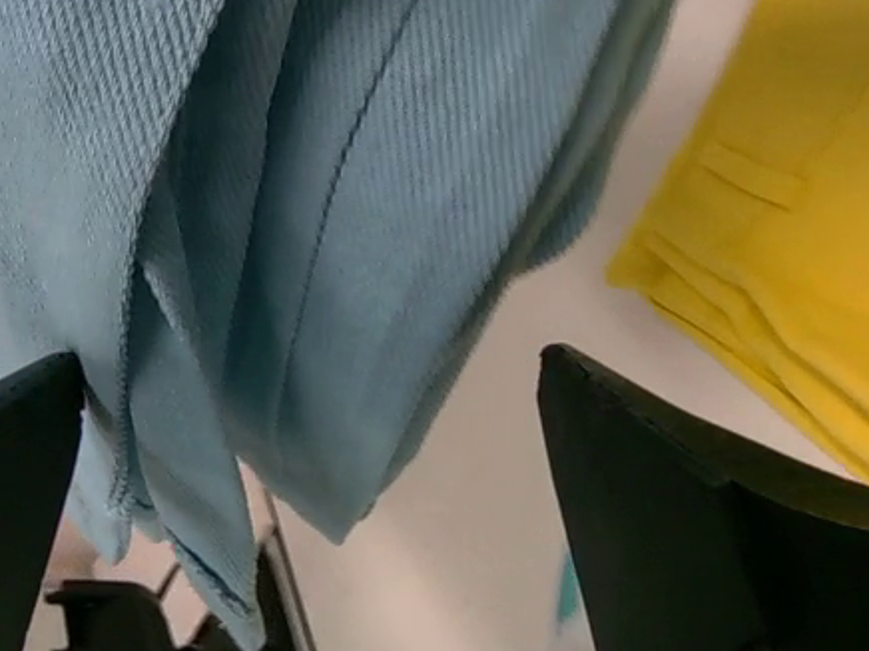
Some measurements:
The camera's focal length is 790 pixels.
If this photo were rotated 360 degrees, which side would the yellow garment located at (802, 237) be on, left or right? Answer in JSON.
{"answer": "right"}
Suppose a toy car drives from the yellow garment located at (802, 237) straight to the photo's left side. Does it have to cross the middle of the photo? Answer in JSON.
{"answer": "yes"}
